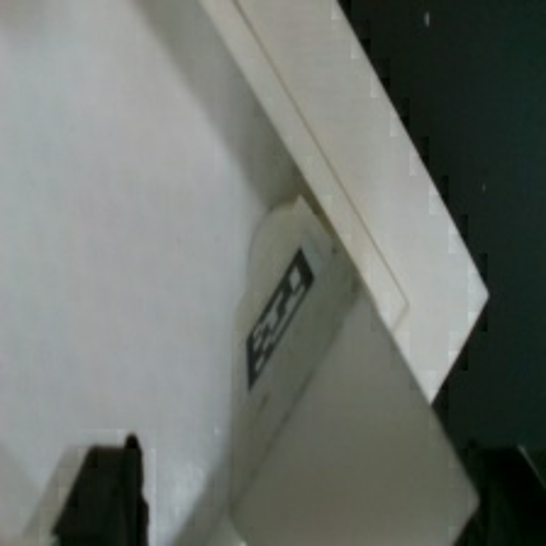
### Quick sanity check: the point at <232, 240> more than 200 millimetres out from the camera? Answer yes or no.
No.

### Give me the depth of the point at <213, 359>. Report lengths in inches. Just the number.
6

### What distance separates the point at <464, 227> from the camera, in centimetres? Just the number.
16

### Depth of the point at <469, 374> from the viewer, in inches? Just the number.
6

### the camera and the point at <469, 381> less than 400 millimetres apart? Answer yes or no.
Yes.

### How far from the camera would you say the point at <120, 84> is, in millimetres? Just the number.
135

